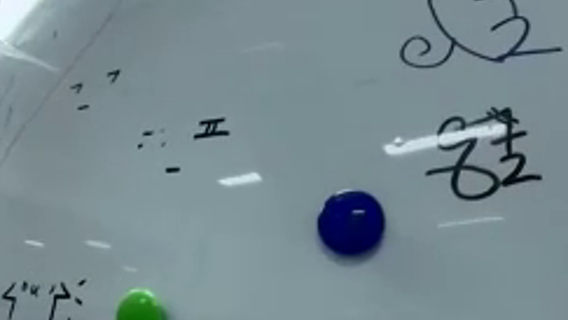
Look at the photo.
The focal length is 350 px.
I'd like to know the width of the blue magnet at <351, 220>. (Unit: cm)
2.9 cm

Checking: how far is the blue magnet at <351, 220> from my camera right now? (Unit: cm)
15.2 cm

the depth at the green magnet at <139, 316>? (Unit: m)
0.163 m

